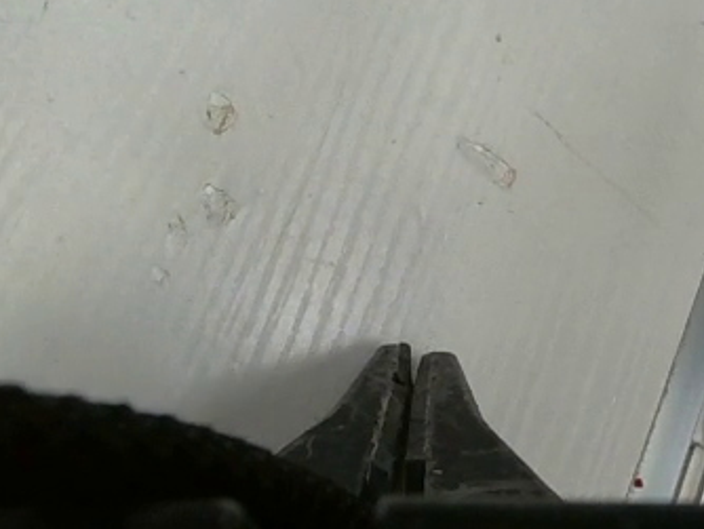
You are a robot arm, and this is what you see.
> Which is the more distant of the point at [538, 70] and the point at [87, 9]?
the point at [538, 70]
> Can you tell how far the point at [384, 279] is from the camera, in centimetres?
~15.3 cm
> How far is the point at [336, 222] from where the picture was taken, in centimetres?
~15.0 cm
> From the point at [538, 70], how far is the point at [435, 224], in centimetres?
~3.9 cm
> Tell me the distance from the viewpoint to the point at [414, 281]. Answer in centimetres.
~15.4 cm
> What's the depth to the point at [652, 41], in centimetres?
~17.4 cm
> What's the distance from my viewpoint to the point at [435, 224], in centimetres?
~15.6 cm
